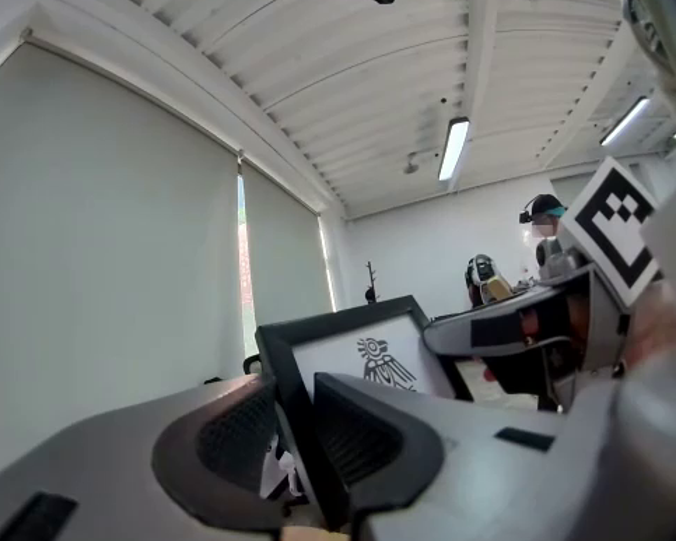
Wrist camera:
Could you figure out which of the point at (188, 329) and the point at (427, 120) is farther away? the point at (427, 120)
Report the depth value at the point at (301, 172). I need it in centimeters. 233 cm
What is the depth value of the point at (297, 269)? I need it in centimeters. 229 cm
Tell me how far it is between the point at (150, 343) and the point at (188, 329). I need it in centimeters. 23 cm
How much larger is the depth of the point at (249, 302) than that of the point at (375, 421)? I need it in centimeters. 139 cm
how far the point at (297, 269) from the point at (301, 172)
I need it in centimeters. 115 cm
